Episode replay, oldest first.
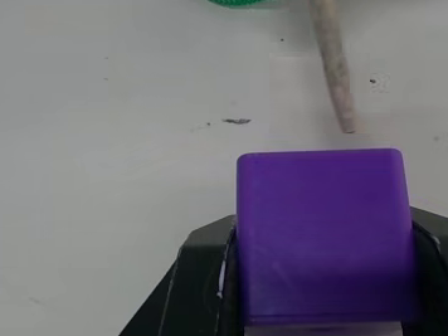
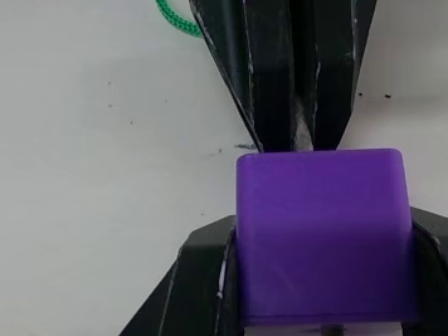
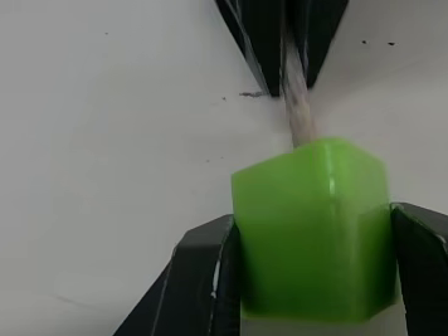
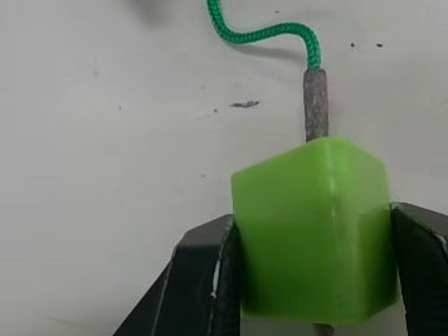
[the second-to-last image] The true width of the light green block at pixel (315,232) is 0.027m.
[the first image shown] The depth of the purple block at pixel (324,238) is 0.079m.
